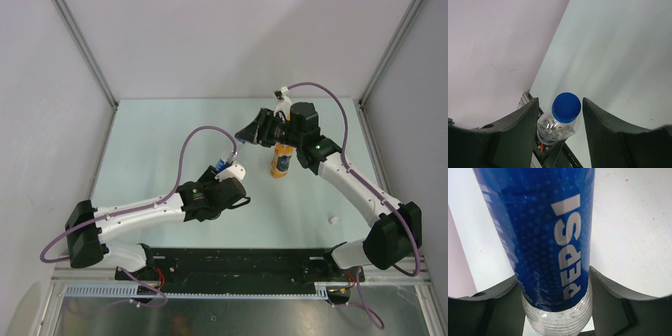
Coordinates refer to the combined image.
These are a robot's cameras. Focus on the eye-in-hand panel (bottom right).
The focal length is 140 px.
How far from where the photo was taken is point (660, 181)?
0.227 m

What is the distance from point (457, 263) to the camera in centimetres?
55.3

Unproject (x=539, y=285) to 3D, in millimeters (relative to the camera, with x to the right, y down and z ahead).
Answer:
(-12, 18, 75)

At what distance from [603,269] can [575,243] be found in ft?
0.773

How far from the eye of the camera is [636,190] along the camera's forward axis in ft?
0.800

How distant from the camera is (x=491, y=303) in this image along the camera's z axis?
0.222 ft

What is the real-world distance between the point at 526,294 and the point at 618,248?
0.225 meters

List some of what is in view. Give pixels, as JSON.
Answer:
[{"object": "water bottle", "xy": [550, 231]}]

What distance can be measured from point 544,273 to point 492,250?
1.450ft

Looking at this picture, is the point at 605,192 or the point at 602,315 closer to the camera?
the point at 602,315

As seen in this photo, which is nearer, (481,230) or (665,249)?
(665,249)

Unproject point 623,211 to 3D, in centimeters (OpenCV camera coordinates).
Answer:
(11.8, -7.8, 25.7)

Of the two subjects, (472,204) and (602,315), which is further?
(472,204)

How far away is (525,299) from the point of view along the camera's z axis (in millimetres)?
99

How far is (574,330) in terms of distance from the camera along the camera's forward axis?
0.105 m

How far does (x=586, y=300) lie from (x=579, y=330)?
1.03 inches

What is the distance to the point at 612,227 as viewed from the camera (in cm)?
26.8

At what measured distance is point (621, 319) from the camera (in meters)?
0.062
